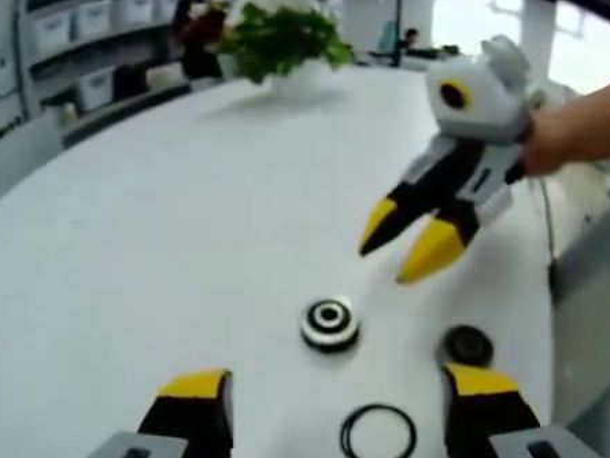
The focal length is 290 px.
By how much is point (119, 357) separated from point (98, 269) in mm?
130

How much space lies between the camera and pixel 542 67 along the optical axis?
9.827 ft

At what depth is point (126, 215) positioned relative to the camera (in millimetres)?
350

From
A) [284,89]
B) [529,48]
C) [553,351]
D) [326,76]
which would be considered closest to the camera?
[553,351]

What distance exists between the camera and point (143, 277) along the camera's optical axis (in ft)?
0.846

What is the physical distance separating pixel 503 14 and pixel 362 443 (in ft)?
18.010

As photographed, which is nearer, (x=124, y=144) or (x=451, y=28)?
(x=124, y=144)

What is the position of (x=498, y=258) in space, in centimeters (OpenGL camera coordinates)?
(19.8, -2.9, -25.2)

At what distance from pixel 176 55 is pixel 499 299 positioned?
3063 mm

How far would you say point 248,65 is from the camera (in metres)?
0.696

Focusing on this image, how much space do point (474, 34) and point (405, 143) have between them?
4.867 m

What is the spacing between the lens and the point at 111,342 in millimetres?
197

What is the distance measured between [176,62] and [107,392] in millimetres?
2658

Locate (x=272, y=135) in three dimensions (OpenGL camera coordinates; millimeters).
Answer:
(-66, 183, -547)

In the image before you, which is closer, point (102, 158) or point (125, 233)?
point (125, 233)

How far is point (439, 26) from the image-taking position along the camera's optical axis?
3604mm

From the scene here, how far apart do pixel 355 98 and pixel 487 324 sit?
30.30 inches

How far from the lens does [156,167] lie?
18.38 inches

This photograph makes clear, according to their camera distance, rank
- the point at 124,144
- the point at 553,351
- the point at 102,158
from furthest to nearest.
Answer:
the point at 124,144 → the point at 102,158 → the point at 553,351

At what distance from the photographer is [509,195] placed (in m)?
0.161

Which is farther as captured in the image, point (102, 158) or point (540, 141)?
point (102, 158)

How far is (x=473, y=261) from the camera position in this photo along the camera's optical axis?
0.252 meters

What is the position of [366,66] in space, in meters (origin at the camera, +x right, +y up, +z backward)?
(0.363, 1.017, -1.590)
